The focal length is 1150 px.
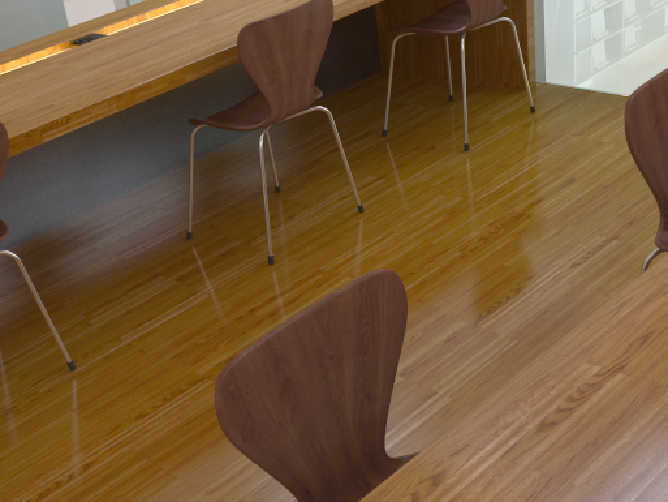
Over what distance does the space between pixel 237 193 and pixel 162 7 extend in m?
0.67

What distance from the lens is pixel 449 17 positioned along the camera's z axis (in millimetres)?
4162

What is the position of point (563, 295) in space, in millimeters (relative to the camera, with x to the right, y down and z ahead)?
(586, 115, 3013)

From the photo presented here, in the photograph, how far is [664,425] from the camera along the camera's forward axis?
1.44 metres

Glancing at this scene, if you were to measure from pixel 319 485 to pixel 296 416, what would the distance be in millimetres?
117

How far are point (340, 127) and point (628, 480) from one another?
10.3 ft

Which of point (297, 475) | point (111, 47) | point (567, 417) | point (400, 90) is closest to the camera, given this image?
point (567, 417)

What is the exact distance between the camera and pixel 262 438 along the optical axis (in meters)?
1.55

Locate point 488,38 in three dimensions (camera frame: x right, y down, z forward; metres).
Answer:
(0.59, -0.81, 4.53)

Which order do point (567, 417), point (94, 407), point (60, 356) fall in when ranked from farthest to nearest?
point (60, 356) → point (94, 407) → point (567, 417)

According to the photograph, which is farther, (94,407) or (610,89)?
(610,89)

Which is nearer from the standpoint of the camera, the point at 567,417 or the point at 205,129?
the point at 567,417

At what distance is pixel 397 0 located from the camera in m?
4.75

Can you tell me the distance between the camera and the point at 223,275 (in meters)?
3.34

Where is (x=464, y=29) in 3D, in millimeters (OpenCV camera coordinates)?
(430, -736, 3925)

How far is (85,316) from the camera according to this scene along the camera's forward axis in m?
3.20

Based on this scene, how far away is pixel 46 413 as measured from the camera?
2.76 m

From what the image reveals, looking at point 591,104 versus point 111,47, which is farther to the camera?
point 591,104

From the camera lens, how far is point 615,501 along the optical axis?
1.32 metres

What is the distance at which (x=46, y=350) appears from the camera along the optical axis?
10.0ft

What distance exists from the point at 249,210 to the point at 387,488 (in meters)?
2.44

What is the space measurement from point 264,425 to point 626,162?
97.6 inches

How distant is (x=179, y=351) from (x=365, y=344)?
1349mm
